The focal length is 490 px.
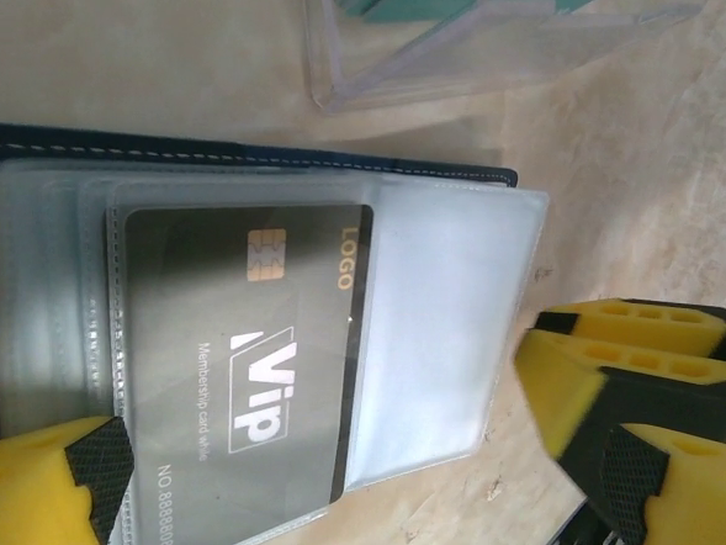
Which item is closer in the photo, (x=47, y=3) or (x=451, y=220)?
(x=47, y=3)

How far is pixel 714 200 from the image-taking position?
0.356 m

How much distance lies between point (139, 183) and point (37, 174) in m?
0.015

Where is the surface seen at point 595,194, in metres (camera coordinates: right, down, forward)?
(0.109, -0.037, 0.225)

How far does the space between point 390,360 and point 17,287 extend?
0.089m

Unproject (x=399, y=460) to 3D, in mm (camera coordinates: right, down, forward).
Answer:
(12, 61, 157)

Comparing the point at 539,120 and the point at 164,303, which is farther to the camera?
the point at 539,120

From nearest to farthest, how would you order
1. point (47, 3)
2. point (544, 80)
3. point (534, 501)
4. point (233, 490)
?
1. point (47, 3)
2. point (233, 490)
3. point (544, 80)
4. point (534, 501)

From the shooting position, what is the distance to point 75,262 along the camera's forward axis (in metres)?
0.081

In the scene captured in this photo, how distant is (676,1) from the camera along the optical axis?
224 millimetres

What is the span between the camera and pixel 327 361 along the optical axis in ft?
0.394

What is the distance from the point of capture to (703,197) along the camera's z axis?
0.337m

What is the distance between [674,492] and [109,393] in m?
0.098

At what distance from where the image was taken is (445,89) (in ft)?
0.463

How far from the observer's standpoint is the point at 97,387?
0.293ft

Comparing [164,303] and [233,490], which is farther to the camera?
[233,490]

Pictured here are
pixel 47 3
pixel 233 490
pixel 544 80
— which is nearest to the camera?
pixel 47 3

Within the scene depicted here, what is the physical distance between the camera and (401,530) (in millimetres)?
196

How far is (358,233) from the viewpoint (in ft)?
0.372

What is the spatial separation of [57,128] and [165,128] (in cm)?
1.9

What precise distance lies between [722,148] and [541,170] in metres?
0.239

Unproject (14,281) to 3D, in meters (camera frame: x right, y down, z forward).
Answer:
(-0.057, 0.001, 0.078)
